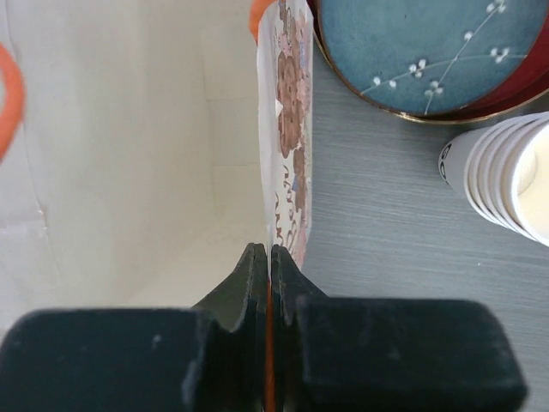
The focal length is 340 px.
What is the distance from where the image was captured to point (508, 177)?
0.212m

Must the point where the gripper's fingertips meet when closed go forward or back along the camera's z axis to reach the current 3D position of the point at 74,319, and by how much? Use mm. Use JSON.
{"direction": "back", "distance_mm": 116}

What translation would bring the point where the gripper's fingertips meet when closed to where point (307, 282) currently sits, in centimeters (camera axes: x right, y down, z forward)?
(1.3, 0.3, -5.2)

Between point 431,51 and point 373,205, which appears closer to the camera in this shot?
point 431,51

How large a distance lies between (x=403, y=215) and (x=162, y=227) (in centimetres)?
28.7

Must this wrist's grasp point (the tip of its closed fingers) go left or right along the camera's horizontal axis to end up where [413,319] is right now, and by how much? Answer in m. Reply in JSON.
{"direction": "right", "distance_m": 0.017}

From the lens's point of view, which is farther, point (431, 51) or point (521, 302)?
point (521, 302)

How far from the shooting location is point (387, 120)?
0.376 metres

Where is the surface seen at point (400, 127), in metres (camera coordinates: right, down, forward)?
(0.140, -0.090, 0.376)

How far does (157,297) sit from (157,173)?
147mm

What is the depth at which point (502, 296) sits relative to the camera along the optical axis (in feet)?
1.313

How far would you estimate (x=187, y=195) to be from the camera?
1.338ft

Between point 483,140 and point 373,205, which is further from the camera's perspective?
point 373,205

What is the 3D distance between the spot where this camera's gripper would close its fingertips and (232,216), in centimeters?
27.8

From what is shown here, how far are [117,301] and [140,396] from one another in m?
0.418

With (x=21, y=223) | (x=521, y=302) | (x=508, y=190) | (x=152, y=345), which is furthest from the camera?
(x=521, y=302)

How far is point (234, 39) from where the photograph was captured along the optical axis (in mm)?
378

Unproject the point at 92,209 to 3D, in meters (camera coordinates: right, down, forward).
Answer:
(-0.206, 0.001, 0.376)

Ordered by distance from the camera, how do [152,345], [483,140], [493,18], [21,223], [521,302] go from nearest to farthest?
[152,345]
[483,140]
[493,18]
[21,223]
[521,302]

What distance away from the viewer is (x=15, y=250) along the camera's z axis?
0.369m

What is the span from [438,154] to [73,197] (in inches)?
16.15

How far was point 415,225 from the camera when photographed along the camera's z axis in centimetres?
39.7

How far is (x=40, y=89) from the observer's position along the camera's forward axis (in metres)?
0.348

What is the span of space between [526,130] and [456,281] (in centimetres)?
24.1

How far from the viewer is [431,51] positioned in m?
0.344

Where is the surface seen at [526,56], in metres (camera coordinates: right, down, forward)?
(0.239, -0.144, 0.318)

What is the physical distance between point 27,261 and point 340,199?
364 millimetres
